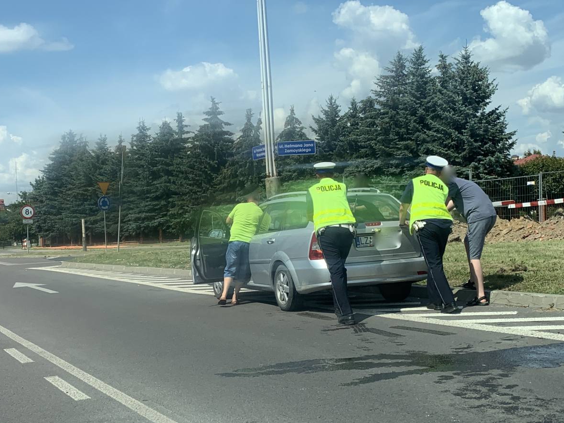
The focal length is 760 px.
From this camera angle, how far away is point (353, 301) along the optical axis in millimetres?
11470

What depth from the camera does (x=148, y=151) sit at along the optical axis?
210ft

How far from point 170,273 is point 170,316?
30.9 ft

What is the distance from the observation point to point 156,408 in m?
5.23

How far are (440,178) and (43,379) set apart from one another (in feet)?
17.9

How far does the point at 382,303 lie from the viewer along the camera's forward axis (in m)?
11.0

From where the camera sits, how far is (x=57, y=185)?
76.8m

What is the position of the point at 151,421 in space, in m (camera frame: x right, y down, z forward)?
(-0.85, 1.37, 4.89)

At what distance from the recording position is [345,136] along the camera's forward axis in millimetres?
50842

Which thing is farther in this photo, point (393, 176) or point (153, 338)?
point (393, 176)

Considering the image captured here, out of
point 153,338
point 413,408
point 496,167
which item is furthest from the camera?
point 496,167

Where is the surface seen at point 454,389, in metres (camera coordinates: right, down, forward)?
(1.22, 1.27, 5.47)

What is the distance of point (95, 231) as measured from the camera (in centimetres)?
6808

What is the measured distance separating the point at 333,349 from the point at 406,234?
3.31 metres

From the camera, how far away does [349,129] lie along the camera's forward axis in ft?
170

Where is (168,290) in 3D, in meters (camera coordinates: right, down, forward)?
(-2.28, 1.59, 15.19)

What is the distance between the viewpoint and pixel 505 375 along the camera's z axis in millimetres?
5850

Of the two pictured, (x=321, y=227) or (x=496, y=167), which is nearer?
(x=321, y=227)

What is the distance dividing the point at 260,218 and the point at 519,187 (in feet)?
53.9

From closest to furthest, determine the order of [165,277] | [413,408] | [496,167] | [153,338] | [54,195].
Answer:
[413,408]
[153,338]
[165,277]
[496,167]
[54,195]

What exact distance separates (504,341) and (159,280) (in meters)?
12.1

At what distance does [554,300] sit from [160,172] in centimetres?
5523

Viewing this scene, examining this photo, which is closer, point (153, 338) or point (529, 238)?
point (153, 338)
